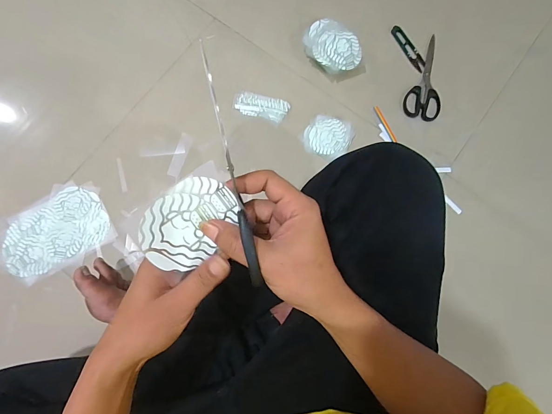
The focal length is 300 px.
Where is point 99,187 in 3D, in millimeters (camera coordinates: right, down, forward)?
(-351, -39, 604)

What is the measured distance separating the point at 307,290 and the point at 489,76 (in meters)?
0.69

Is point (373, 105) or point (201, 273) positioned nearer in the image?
point (201, 273)

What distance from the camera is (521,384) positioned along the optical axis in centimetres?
66.4

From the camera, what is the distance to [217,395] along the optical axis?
37.5cm

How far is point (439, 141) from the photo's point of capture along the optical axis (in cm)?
62.2

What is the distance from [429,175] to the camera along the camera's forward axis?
342 millimetres

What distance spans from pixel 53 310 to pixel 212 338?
1.072ft

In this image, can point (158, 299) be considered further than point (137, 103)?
No

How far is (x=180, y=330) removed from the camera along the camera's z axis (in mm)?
261

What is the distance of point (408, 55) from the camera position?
658 millimetres

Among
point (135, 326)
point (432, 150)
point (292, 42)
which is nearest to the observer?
point (135, 326)

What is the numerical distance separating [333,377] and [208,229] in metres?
0.25

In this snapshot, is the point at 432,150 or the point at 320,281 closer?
the point at 320,281

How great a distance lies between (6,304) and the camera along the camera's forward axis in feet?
1.76

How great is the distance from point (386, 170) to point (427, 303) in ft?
0.59

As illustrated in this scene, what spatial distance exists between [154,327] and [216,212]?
0.11 meters

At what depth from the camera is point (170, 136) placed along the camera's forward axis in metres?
0.62

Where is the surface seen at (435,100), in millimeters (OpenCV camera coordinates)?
(334, -223, 635)

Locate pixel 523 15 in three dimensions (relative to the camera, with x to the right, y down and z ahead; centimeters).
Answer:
(56.1, -43.4, 68.8)

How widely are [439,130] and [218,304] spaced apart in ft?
1.79

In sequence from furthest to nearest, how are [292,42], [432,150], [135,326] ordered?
1. [292,42]
2. [432,150]
3. [135,326]

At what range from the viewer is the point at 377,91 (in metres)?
0.65
